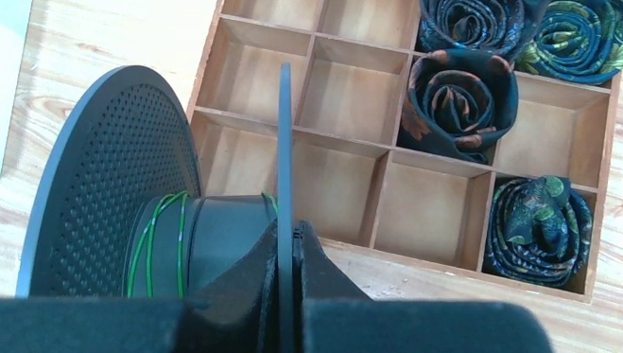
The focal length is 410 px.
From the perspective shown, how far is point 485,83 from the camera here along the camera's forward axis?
33.1 centimetres

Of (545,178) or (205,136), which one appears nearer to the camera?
(545,178)

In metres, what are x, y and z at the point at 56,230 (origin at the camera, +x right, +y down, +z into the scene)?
(-0.071, 0.015, 0.111)

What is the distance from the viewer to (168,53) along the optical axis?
0.398 m

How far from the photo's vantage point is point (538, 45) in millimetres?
341

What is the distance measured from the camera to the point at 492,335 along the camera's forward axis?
1.25 inches

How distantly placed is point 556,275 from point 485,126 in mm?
131

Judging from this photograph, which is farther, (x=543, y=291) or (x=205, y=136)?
(x=205, y=136)

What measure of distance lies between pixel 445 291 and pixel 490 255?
0.061 metres

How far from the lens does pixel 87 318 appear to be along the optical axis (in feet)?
0.106

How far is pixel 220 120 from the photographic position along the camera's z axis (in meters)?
0.360

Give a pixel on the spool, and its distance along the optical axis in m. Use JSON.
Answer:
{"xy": [111, 170], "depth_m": 0.139}

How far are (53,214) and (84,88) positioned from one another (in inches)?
13.24

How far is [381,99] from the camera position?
38.2cm

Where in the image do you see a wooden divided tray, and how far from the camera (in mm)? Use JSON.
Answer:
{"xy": [342, 95], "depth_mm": 384}

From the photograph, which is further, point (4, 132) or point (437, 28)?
point (4, 132)

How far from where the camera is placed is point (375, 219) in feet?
1.054

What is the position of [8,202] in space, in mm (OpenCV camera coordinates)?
(-287, 24, 380)

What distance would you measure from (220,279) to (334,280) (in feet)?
0.083
